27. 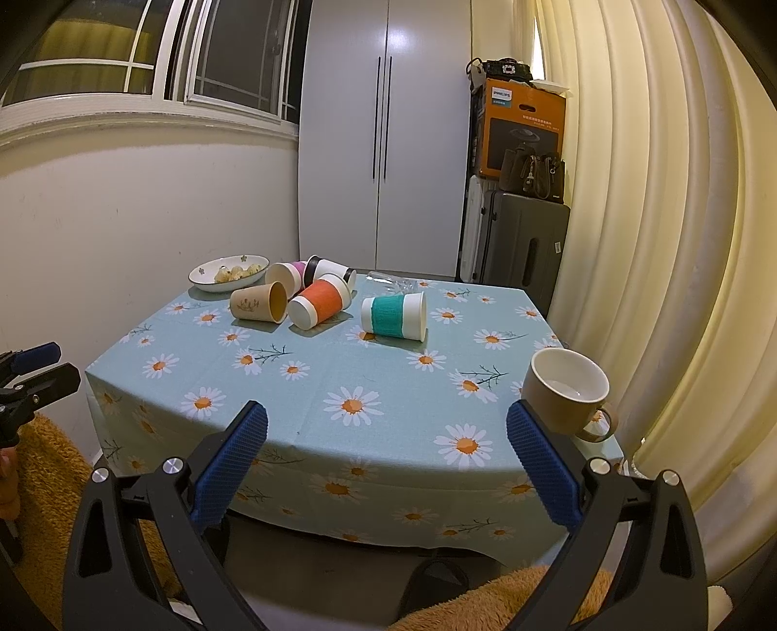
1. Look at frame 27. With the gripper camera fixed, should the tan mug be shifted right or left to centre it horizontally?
left
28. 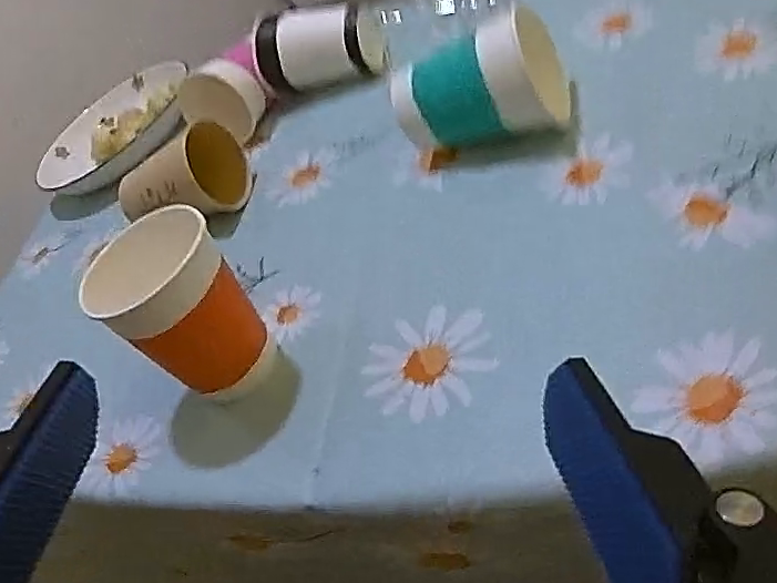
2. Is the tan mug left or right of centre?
left
